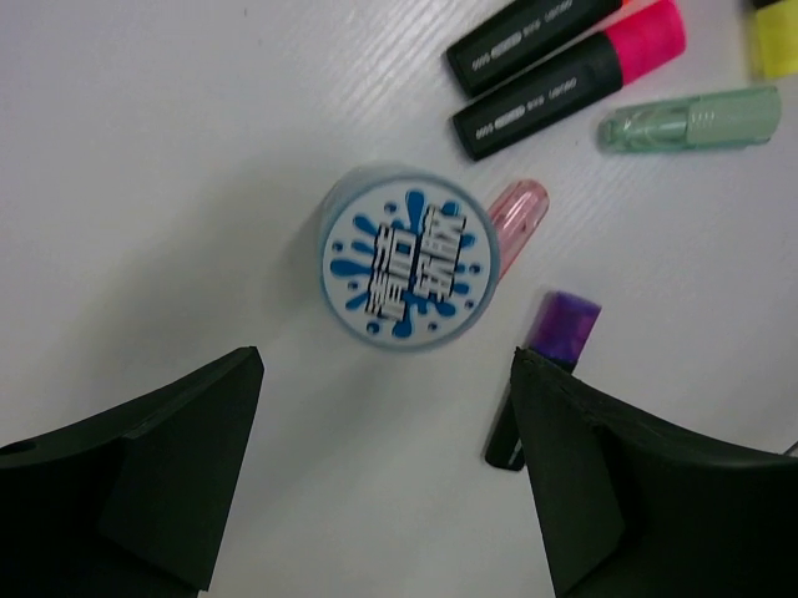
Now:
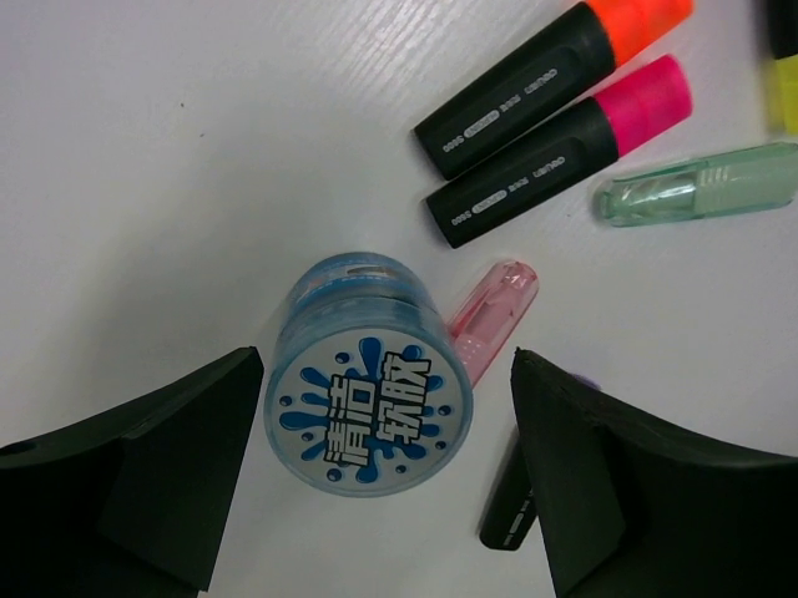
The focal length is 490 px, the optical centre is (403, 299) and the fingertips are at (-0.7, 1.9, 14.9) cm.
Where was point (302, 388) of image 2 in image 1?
[353, 235]
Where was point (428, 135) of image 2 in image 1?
[459, 52]
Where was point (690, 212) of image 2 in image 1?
[682, 143]
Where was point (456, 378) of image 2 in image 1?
[487, 238]
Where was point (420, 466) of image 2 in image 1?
[450, 325]
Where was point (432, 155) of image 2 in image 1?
[461, 73]
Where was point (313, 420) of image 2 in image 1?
[359, 269]
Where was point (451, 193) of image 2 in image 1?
[476, 108]
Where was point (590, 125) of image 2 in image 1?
[599, 53]
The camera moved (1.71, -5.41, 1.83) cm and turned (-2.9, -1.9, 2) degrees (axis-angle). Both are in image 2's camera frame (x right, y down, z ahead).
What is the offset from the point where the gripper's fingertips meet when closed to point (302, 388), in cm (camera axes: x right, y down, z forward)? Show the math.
In image 1: (353, 235)
Lens distortion: small
Corrected for the turn = (353, 235) rotated by (2.9, 1.9, -2) degrees = (366, 211)
Shift in y = 211 - 388 = -177 px
Pixels from centre = 211 - 299 = -88 px
Depth = (focal length * move down - pixels from centre * move ahead) / shift = (490 * (-5.41) - (-88) * 1.83) / (-177) = (-2650.9 - (-161.04)) / (-177) = -2489.86 / (-177) = 14.1 cm
Right of the camera = (x - centre x) * depth / focal length = (302 - 403) * 14.1 / 490 = -2.9 cm
Down from the camera = (y - centre y) * depth / focal length = (388 - 299) * 14.1 / 490 = 2.6 cm
Offset = (right, down, depth) - fingertips = (-2.9, 2.6, 14.1) - (-0.7, 1.9, 14.9) = (-2.2, 0.7, -0.8) cm
Is that point where the fingertips would close? maybe
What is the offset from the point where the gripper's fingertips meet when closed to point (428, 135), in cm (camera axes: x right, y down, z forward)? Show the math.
In image 1: (459, 52)
Lens distortion: small
Corrected for the turn = (459, 52) rotated by (2.9, 1.9, -2) degrees = (468, 17)
Shift in y = 17 - 135 = -118 px
Pixels from centre = 17 - 299 = -282 px
Depth = (focal length * move down - pixels from centre * move ahead) / shift = (490 * (-5.41) - (-282) * 1.83) / (-118) = (-2650.9 - (-516.06)) / (-118) = -2134.84 / (-118) = 18.1 cm
Right of the camera = (x - centre x) * depth / focal length = (428 - 403) * 18.1 / 490 = 0.9 cm
Down from the camera = (y - centre y) * depth / focal length = (135 - 299) * 18.1 / 490 = -6.1 cm
Offset = (right, down, depth) - fingertips = (0.9, -6.1, 18.1) - (-0.7, 1.9, 14.9) = (1.6, -8.0, 3.2) cm
Is that point where the fingertips would close? no
